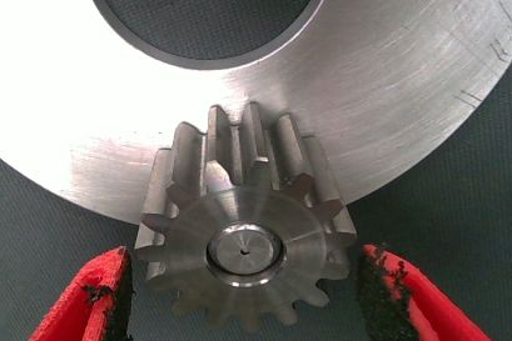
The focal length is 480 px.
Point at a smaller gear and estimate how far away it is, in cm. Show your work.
Location: (247, 226)
Edge pixels: (148, 195), (353, 241)
Span in the image = sqrt((353 - 148)**2 + (241 - 195)**2) = 210 px
Actual span ~ 3.9 cm
Depth = focal length * actual span / span in the image = 480 * 3.9 / 210 = 8.9 cm
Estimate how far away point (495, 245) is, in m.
0.132
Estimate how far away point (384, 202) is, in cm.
12.5
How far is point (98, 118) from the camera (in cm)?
10.7
